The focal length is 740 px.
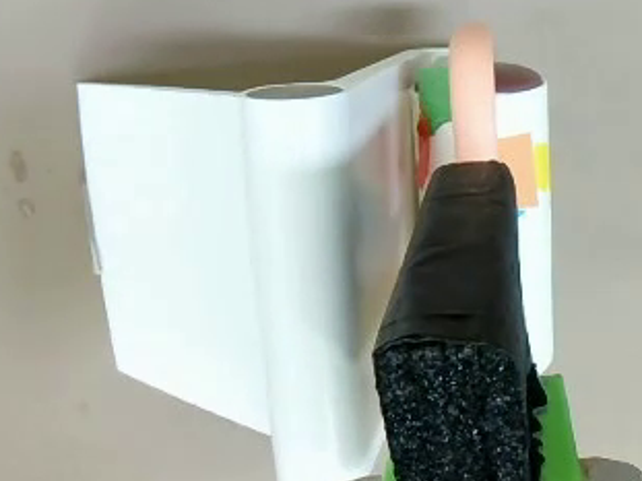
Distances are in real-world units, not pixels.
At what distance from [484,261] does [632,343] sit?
0.801ft

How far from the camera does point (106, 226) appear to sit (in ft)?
0.791

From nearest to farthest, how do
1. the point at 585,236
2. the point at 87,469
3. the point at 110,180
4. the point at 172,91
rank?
the point at 172,91, the point at 110,180, the point at 87,469, the point at 585,236

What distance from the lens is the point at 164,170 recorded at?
21.2 cm

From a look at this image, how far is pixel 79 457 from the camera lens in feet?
0.897

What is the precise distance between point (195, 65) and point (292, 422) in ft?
0.399

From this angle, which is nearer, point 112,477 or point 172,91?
point 172,91

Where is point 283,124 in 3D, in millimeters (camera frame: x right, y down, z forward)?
(-8, -25, 161)

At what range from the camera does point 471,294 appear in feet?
0.360

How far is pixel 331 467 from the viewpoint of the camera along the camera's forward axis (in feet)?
0.624

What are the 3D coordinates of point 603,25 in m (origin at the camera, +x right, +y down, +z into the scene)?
(0.111, -0.087, 0.274)

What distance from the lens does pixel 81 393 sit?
10.47 inches

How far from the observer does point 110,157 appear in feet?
0.751

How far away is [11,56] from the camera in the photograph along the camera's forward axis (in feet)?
0.737

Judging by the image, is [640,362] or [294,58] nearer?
[294,58]

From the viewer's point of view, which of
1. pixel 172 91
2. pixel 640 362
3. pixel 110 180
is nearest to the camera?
pixel 172 91

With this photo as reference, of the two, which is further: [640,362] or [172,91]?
[640,362]

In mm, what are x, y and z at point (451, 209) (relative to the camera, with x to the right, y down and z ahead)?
(25, -6, 143)

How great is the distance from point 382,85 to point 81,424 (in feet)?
0.574

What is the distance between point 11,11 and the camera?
0.722 ft

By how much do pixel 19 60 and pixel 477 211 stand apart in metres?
0.163

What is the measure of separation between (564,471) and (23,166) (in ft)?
0.643
